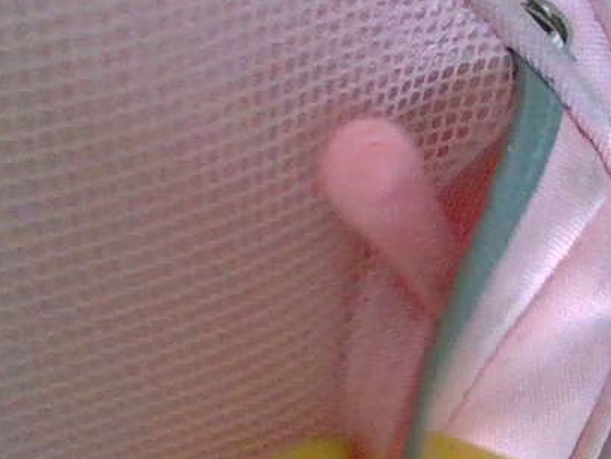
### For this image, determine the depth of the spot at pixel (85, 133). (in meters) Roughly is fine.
0.08 m

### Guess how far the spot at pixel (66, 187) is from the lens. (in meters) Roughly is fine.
0.08 m

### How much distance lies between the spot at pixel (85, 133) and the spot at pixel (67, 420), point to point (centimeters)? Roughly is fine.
4 cm

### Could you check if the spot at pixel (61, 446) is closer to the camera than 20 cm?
yes

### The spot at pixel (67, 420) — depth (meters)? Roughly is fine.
0.09 m

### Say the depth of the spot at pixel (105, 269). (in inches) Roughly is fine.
3 in

